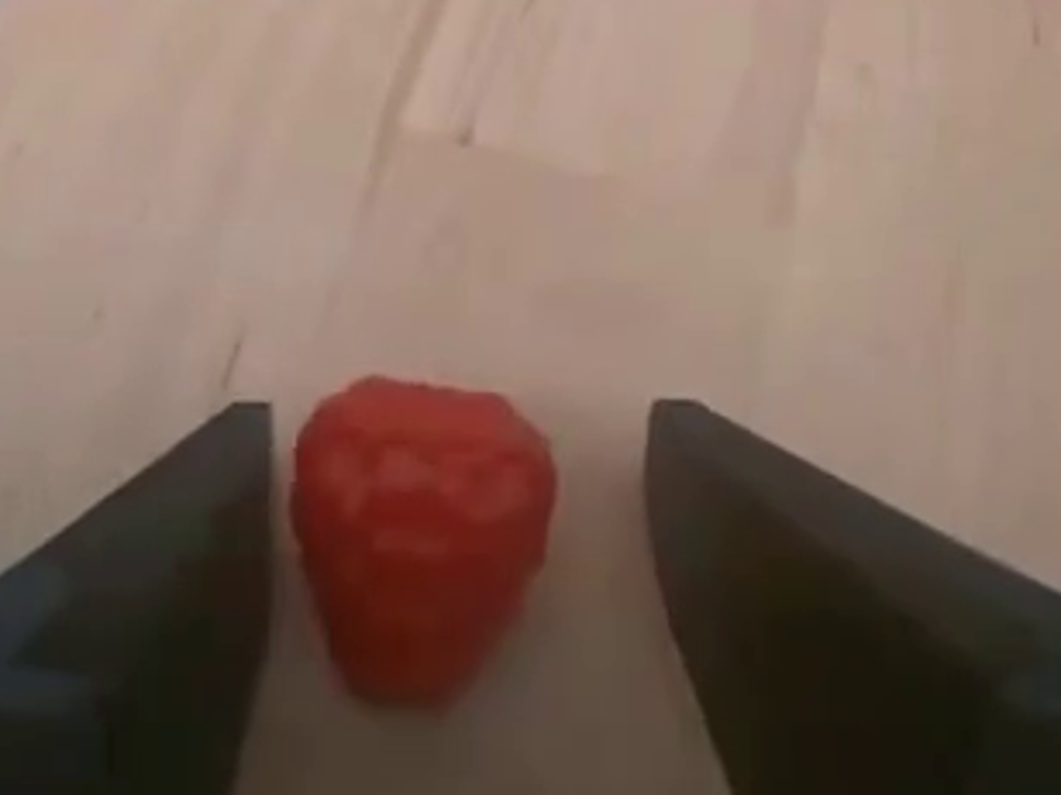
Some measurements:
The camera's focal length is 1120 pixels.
Query: Planning a pinch grasp: is the red strawberry narrower than the 0.9 centimeters finger gap? Yes or no?
Result: no
Query: How far does the red strawberry lie from the point of view of this shot?
Result: Depth: 8 centimeters.
